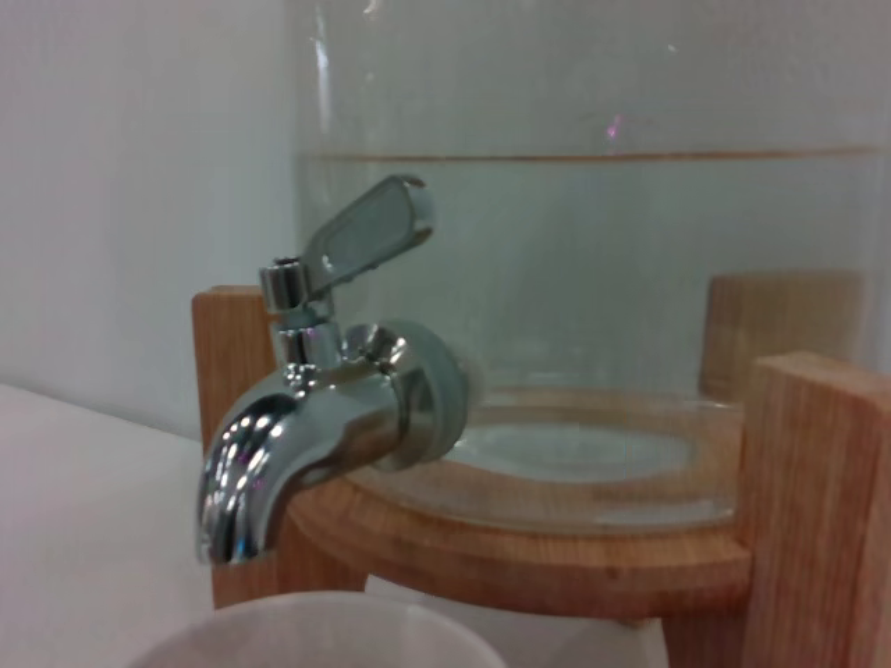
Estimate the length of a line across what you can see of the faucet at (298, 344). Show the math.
Real span ≈ 4.5 cm
Opposite edges: (259, 272), (364, 464)
Span in pixels = √((364 - 259)² + (464 - 272)²) = 219 px
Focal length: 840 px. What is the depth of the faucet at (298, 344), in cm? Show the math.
Distance from the camera = focal length × real span / span in pixels = 840 × 4.5 / 219 = 17.3 cm
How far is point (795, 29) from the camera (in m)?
0.26
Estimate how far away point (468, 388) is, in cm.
18.9
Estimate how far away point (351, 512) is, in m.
0.20
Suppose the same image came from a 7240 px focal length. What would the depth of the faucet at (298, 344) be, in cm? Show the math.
Distance from the camera = focal length × real span / span in pixels = 7240 × 4.5 / 219 = 148.8 cm
